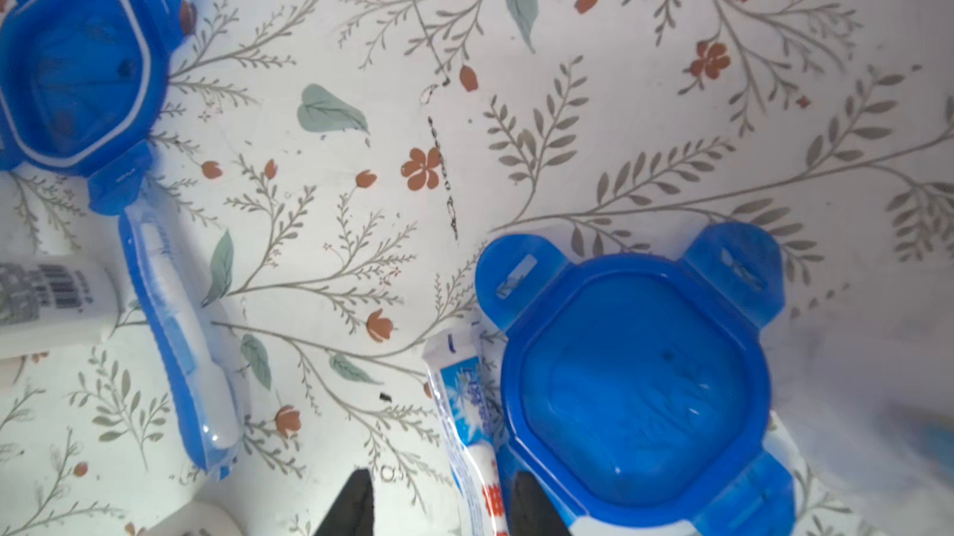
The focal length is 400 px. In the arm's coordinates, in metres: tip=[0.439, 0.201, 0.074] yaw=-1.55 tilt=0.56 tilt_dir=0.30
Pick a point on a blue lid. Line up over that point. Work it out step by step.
Blue lid: pixel (633, 367)
Spot straight below the gripper: (463, 442)
Gap right in the image ≈ 0.058 m
Gap up in the image ≈ 0.022 m
Image right, in the arm's axes = (cos(yaw), sin(yaw)) = (cos(-1.55), sin(-1.55)) = (0.021, -1.000)
Image up, in the arm's axes = (-sin(yaw), cos(yaw)) = (1.000, 0.021)
Move = gap right × image right + gap up × image up = 0.058 × (0.021, -1.000) + 0.022 × (1.000, 0.021) = (0.023, -0.058) m
Goal = tip + move = (0.439, 0.201) + (0.023, -0.058) = (0.462, 0.143) m
Distance to move = √(0.023² + (-0.058)²) = 0.062 m
Lined up to begin with (within 0.02 m)? 0.062 ≥ 0.02, so no
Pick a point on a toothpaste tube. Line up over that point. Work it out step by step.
Toothpaste tube: pixel (452, 357)
Spot straight below the gripper: (463, 442)
Gap right in the image ≈ -0.004 m
Gap up in the image ≈ 0.025 m
Image right, in the arm's axes = (cos(yaw), sin(yaw)) = (cos(-1.55), sin(-1.55)) = (0.021, -1.000)
Image up, in the arm's axes = (-sin(yaw), cos(yaw)) = (1.000, 0.021)
Move = gap right × image right + gap up × image up = -0.004 × (0.021, -1.000) + 0.025 × (1.000, 0.021) = (0.025, 0.005) m
Goal = tip + move = (0.439, 0.201) + (0.025, 0.005) = (0.464, 0.206) m
Distance to move = √(0.025² + 0.005²) = 0.025 m
Lined up to begin with (within 0.02 m)? 0.025 ≥ 0.02, so no
